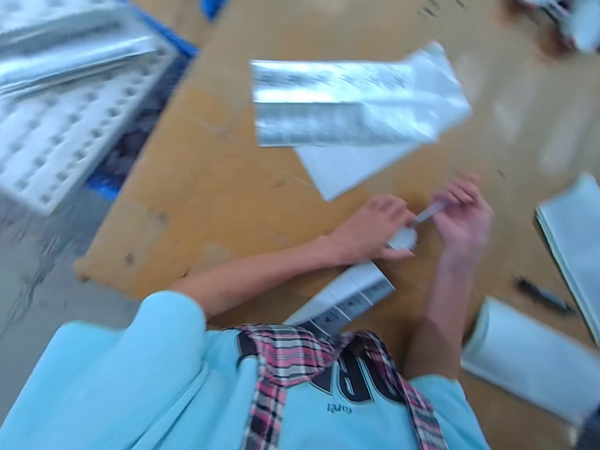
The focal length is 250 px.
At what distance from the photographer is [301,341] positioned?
11.07 inches

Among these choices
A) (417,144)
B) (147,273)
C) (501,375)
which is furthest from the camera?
(501,375)

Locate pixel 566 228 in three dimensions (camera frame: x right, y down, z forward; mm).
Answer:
(546, 7, 521)

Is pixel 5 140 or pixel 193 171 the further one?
pixel 5 140

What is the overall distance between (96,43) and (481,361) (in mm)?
1108

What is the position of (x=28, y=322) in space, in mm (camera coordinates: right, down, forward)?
(-1147, 412, 1075)

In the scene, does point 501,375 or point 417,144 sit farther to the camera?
point 501,375

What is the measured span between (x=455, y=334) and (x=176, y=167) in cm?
47.7

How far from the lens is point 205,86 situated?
1.190 feet

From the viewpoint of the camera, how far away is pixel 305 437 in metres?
0.208

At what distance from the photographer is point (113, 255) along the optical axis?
36.6 cm

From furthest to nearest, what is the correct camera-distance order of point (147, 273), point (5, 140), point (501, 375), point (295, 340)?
point (5, 140), point (501, 375), point (147, 273), point (295, 340)

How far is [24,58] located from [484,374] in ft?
4.062

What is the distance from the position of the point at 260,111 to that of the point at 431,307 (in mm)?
393

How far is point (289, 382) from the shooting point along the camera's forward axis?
0.223 meters

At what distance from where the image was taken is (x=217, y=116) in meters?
0.368

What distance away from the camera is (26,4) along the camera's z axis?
2.043ft

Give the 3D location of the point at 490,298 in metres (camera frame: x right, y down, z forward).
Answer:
(0.344, 0.132, 0.458)

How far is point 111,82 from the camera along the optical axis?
0.661m

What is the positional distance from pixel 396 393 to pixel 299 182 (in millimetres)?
304

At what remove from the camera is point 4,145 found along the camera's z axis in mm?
636

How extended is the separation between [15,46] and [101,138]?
0.279 metres

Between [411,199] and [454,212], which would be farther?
[411,199]
